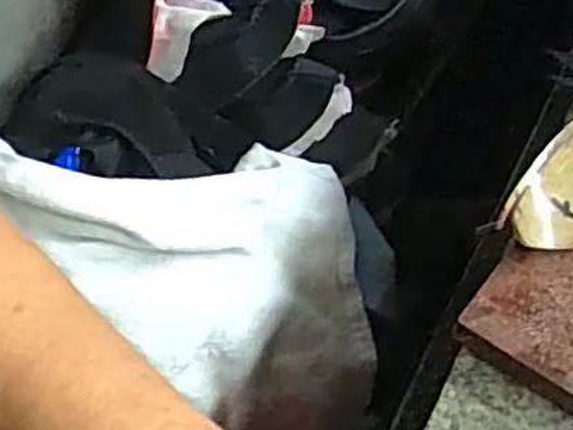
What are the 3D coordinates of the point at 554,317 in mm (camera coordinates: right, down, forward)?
(129, 49, 399)

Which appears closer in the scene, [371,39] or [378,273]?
[378,273]

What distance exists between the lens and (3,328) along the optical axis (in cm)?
24.6

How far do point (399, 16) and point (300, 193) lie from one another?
222 millimetres

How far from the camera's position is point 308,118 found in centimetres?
69.4

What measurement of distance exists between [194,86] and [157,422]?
0.51m

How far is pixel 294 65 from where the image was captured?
0.70 metres

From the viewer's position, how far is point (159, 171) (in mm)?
596

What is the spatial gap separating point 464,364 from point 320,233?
263mm

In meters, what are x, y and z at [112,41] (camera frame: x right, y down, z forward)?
(-0.157, -0.157, 0.746)

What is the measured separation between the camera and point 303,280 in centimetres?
65.2

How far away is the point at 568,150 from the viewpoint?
0.45m

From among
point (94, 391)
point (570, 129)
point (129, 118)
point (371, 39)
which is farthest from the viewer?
point (371, 39)

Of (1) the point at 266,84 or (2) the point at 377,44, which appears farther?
(2) the point at 377,44

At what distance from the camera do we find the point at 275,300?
0.64 m

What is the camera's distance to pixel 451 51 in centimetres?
82.6

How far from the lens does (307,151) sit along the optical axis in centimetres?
70.3

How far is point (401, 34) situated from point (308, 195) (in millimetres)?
211

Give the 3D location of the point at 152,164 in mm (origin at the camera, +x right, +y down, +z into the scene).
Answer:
(-97, -36, 597)

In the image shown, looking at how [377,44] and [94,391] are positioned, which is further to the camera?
[377,44]

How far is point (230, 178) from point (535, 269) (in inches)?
9.87

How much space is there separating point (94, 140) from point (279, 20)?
18.9 centimetres

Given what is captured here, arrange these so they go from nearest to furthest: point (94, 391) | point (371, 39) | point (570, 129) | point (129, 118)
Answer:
point (94, 391) < point (570, 129) < point (129, 118) < point (371, 39)
